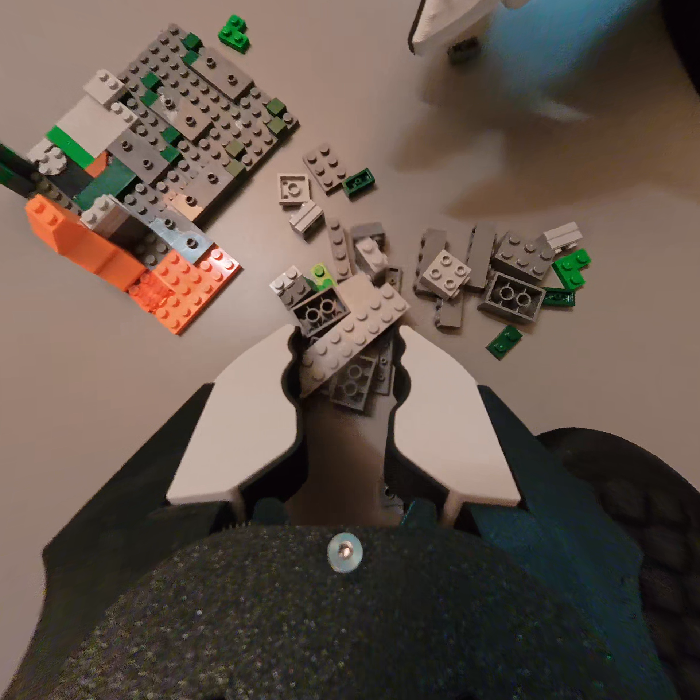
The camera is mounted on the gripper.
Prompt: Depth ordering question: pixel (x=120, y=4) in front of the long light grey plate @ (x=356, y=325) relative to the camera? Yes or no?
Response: No.

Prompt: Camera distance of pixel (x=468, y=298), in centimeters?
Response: 14.8

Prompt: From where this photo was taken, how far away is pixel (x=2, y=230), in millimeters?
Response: 159

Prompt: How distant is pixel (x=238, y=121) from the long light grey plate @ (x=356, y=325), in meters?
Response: 0.132

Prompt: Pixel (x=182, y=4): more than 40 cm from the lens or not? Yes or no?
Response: No.

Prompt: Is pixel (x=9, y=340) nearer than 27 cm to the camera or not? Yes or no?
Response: Yes.

